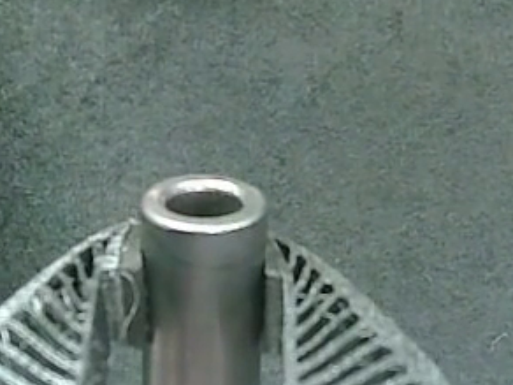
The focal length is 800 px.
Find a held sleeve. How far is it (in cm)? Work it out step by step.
Position in the image: (202, 336)
Endpoints: (148, 305), (264, 305)
Apparent span = 264 - 148 = 116 px
Actual span: about 1.8 cm
Distance from the camera = focal length * actual span / apparent span = 800 * 1.8 / 116 = 12.4 cm
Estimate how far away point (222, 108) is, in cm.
24.3
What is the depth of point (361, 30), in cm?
24.2
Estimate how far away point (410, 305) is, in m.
0.22
